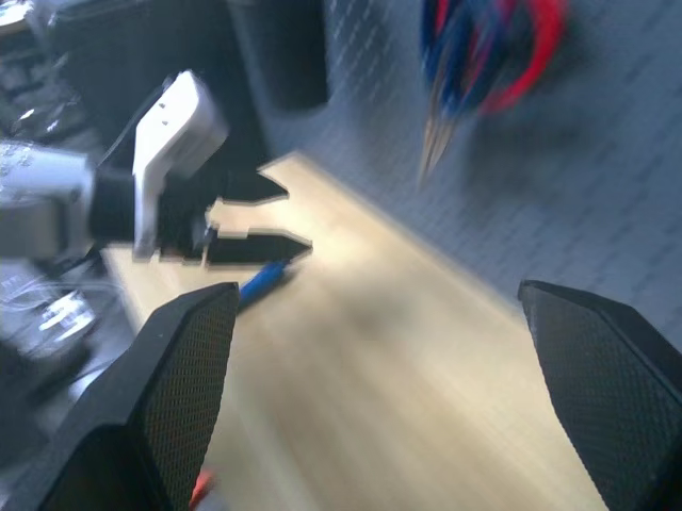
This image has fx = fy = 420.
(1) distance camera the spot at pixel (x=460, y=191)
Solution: 14.0 in
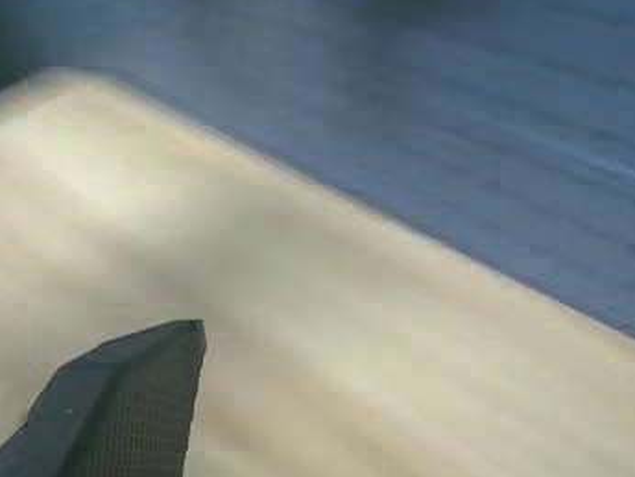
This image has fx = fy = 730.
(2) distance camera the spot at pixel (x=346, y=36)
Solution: 13.6 in
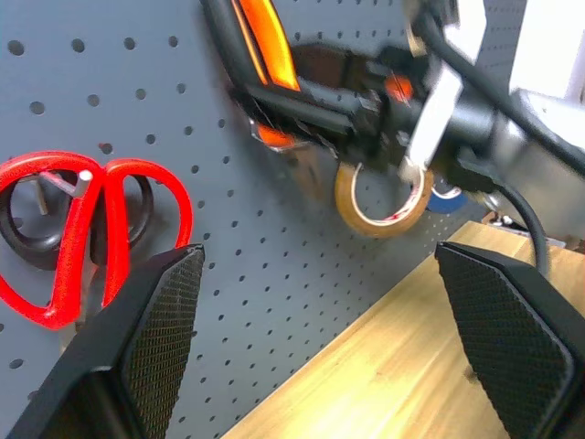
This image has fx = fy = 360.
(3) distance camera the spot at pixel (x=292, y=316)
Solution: 13.1 in
